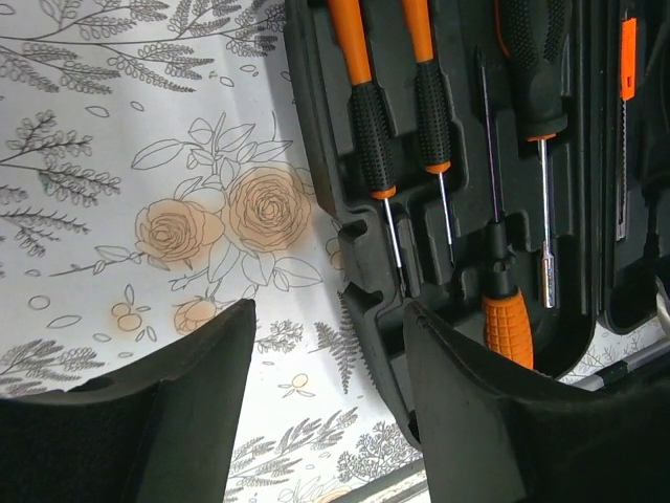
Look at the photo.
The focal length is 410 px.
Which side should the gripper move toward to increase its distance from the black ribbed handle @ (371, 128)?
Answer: Left
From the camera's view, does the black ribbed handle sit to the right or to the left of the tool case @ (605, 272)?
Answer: Left
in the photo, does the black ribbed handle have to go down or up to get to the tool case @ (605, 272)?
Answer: Down
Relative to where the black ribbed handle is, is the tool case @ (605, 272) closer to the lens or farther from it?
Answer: Farther
